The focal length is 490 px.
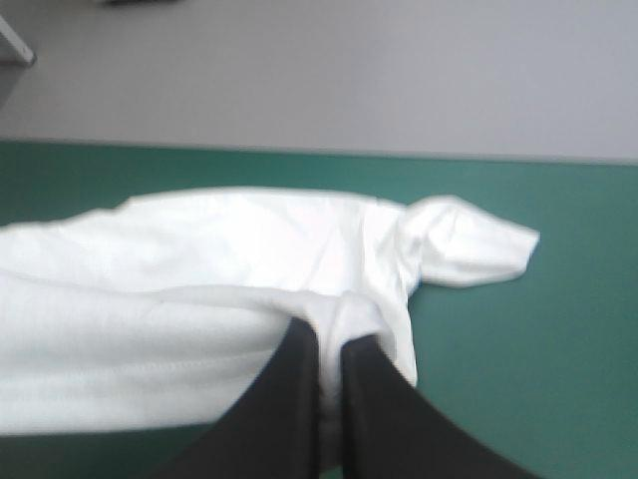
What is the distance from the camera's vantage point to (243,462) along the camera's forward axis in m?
0.063

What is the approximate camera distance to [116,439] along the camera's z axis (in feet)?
1.347

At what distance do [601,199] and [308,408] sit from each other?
0.440 meters

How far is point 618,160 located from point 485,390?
249 millimetres

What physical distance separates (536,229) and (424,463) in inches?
16.21

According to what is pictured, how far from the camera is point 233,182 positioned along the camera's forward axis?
51.5 centimetres

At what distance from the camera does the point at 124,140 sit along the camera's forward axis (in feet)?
1.917

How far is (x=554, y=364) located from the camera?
377mm

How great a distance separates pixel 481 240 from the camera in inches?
16.70

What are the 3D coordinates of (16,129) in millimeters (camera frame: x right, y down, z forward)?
(-378, -109, 624)

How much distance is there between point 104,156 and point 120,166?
2.7 centimetres

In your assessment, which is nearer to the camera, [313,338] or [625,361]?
[313,338]

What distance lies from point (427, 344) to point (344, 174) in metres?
0.186

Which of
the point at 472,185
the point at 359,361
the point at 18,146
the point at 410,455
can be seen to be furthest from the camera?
the point at 18,146

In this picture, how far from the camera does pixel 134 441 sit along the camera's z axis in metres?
0.407

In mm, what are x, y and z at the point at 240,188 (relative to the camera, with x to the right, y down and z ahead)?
(-80, -29, 508)

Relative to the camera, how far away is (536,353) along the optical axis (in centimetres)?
38.2

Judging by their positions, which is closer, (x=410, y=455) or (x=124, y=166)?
(x=410, y=455)

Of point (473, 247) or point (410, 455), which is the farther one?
point (473, 247)

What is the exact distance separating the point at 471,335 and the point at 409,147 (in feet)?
0.668

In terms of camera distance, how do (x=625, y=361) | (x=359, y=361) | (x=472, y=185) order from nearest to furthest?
(x=359, y=361), (x=625, y=361), (x=472, y=185)

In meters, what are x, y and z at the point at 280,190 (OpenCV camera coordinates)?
(-0.038, -0.027, 0.498)

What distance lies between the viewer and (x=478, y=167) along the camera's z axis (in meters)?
0.474
